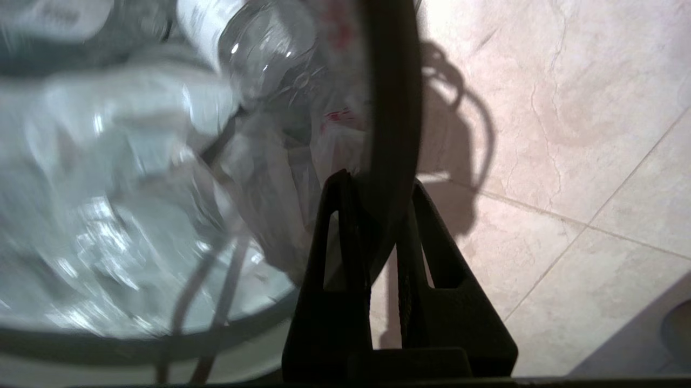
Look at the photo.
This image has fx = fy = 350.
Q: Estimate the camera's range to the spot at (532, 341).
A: Its depth is about 0.557 meters.
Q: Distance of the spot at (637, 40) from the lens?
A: 0.323 meters.
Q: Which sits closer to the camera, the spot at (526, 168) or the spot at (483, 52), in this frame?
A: The nearer one is the spot at (483, 52).
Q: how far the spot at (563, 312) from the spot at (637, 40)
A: I'd say 0.383 meters.
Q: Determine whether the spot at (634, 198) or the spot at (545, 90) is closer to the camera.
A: The spot at (545, 90) is closer.
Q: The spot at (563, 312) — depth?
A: The camera is 0.521 meters from the spot at (563, 312).
